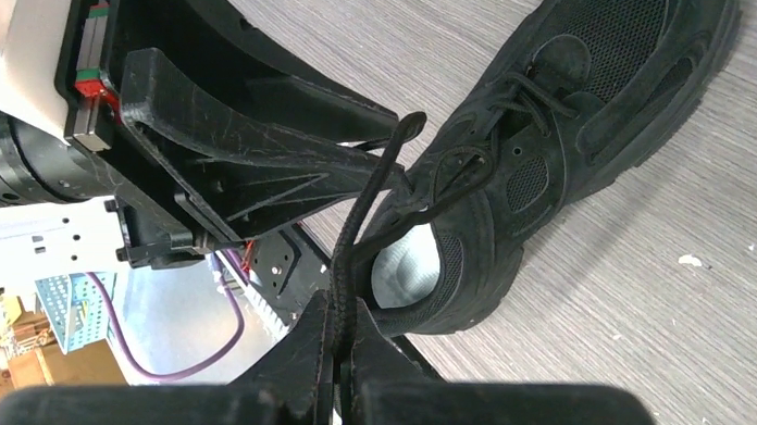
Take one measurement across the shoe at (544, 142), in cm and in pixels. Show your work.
Physical span ≈ 9.1 cm
Endpoints: (477, 82), (598, 190)
Apparent span = √((598 - 477)² + (190 - 82)²) = 162 px
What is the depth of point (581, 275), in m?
0.304
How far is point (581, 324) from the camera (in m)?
0.308
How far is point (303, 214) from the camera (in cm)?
21.8
